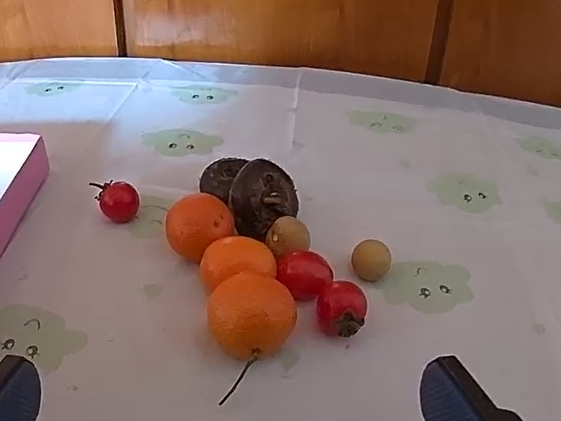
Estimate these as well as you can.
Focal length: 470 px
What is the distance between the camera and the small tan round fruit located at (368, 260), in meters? 0.26 meters
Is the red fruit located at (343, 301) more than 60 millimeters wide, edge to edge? no
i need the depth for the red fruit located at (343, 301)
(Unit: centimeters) 22 centimeters
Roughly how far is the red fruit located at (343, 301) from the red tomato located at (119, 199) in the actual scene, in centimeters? 16 centimeters
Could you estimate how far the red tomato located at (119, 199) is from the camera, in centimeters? 29 centimeters
